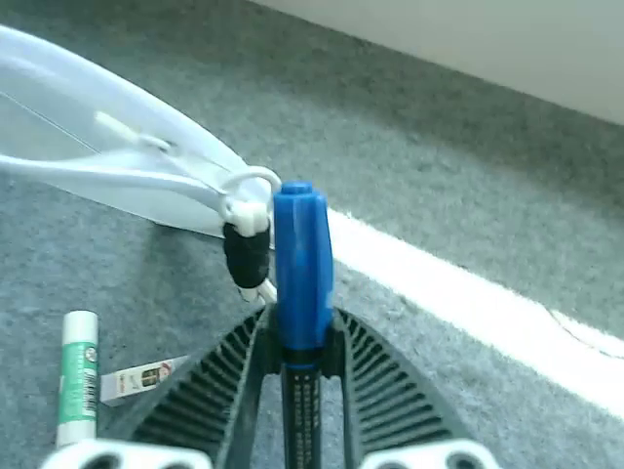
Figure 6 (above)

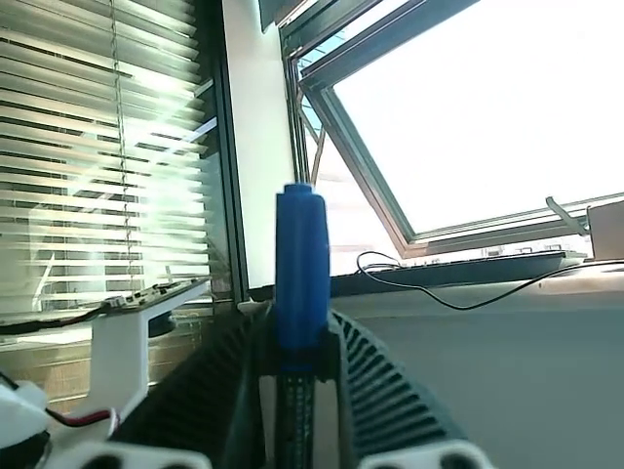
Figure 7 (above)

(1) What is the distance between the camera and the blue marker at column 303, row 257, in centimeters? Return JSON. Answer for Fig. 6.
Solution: {"estimate_cm": 11.3}
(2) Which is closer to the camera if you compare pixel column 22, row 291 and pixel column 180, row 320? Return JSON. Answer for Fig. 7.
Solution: {"estimate": "pixel column 22, row 291"}
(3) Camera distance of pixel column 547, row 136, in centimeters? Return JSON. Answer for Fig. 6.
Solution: {"estimate_cm": 39.4}
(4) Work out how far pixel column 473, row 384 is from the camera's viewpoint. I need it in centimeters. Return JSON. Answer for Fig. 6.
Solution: {"estimate_cm": 27.1}
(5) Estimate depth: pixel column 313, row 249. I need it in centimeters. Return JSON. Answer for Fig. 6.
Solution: {"estimate_cm": 11.3}
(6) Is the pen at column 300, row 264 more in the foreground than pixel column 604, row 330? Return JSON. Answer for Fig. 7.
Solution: {"estimate": true}
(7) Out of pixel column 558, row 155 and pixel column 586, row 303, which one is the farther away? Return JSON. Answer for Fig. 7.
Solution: {"estimate": "pixel column 558, row 155"}
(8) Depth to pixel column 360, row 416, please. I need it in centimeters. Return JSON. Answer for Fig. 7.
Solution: {"estimate_cm": 8.5}
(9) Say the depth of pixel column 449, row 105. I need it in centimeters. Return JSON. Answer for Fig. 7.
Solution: {"estimate_cm": 81.3}
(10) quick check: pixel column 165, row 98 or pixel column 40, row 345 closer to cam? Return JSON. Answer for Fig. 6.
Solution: {"estimate": "pixel column 40, row 345"}
